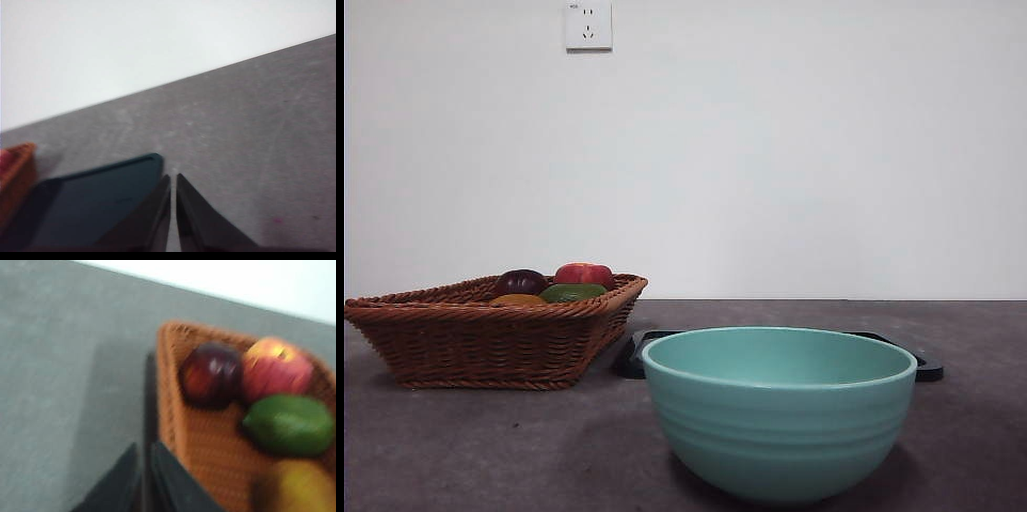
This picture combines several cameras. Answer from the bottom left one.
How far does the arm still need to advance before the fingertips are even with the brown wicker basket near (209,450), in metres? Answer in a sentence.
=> The brown wicker basket near (209,450) lies ahead of the gripper tips, along the gripper axis, by 0.213 metres.
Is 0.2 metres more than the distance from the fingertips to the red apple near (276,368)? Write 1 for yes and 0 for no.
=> 0
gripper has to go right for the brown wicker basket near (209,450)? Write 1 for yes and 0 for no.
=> 1
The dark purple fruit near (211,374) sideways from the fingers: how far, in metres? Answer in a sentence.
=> Measured sideways from the fingers, the position of the dark purple fruit near (211,374) is 0.060 metres right.
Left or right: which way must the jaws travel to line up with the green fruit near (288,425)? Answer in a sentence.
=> Relative to my fingers, the green fruit near (288,425) is on my right.
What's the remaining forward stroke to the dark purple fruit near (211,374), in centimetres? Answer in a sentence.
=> Along where the gripper points, the separation between its tips and the dark purple fruit near (211,374) is 25.8 centimetres.
